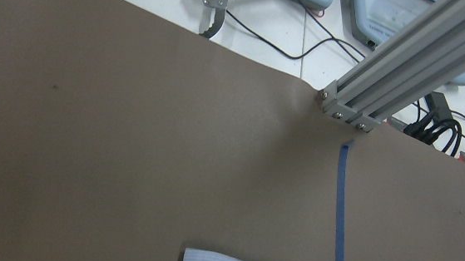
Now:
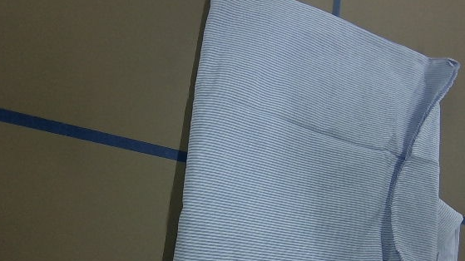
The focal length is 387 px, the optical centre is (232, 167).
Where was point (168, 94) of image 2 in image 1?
out of view
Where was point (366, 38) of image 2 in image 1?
out of view
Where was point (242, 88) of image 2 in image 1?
out of view
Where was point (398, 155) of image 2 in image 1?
out of view
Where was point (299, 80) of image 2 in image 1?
out of view
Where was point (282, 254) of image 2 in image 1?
out of view
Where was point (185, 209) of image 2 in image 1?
out of view
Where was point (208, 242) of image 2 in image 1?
out of view
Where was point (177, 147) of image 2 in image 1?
out of view
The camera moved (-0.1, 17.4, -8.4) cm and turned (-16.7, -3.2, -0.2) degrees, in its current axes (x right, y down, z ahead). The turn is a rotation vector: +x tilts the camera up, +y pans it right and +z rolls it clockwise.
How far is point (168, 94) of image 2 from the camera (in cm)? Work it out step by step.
In image 1: out of view, so can't triangulate
Estimated depth ≈ 35.4 cm
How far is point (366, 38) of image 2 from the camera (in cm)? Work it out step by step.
In image 1: out of view, so can't triangulate
Estimated depth ≈ 45.4 cm
